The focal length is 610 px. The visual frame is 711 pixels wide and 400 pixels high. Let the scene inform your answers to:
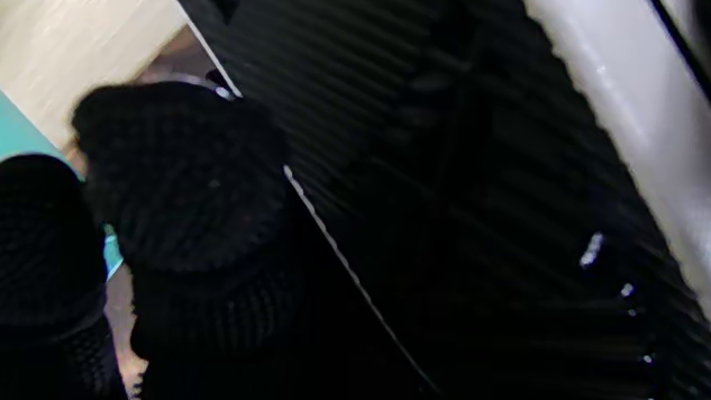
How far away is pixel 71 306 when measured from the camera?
0.087 meters

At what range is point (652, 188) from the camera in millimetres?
67

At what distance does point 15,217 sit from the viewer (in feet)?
0.271

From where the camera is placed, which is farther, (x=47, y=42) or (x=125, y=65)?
(x=125, y=65)

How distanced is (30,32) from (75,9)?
33mm

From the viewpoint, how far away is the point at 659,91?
65 millimetres

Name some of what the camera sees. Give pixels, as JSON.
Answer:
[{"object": "sneaker", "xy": [493, 124]}]

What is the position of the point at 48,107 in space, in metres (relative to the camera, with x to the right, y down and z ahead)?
(-0.236, -0.072, 0.457)

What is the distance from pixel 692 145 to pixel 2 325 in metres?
0.091

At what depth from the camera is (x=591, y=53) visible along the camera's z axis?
2.49 inches

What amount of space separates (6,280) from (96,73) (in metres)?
0.433

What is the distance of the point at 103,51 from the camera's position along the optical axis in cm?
45.2

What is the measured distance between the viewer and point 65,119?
494 millimetres

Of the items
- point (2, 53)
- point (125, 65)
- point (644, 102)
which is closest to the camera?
point (644, 102)

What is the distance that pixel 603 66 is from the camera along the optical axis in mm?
63

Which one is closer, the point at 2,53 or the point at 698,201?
the point at 698,201

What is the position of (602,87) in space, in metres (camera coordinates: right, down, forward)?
(0.026, -0.012, 0.064)
